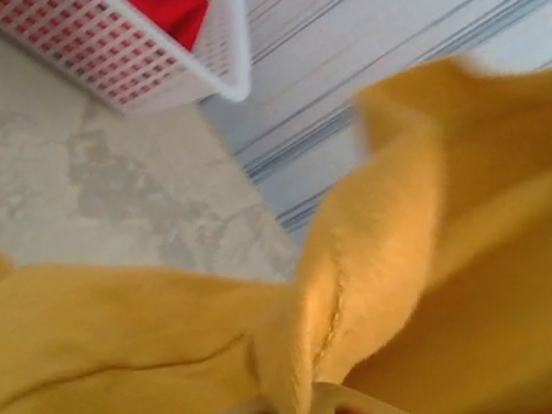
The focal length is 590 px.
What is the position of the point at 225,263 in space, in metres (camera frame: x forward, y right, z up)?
(0.541, -0.046, -0.051)

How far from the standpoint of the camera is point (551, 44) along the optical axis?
578 millimetres

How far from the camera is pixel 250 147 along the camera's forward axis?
710 millimetres

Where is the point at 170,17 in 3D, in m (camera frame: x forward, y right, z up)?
(0.534, -0.095, 0.171)

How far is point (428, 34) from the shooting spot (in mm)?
608

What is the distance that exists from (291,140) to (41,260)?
1.219ft

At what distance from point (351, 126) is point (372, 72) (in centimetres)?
6.6

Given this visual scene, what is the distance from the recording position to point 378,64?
0.633 m

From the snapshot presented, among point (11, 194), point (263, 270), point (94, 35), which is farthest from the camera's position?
point (263, 270)

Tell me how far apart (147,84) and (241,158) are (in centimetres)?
26.3

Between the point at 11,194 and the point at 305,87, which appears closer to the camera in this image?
the point at 11,194

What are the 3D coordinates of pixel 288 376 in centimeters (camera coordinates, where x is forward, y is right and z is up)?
(8.0, 0.2, -2.3)

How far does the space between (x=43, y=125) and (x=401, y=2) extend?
14.79 inches

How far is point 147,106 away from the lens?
49.8 centimetres

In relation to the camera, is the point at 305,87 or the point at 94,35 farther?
the point at 305,87

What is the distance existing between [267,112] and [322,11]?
131mm

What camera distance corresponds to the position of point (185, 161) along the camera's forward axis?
1.855ft

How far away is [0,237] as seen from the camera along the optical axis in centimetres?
36.4

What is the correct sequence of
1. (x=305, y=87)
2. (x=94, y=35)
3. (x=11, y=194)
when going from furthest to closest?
(x=305, y=87), (x=94, y=35), (x=11, y=194)

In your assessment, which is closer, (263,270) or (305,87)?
(263,270)

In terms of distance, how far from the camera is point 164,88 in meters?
0.471

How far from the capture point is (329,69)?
0.650 m

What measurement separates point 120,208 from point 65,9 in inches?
5.89
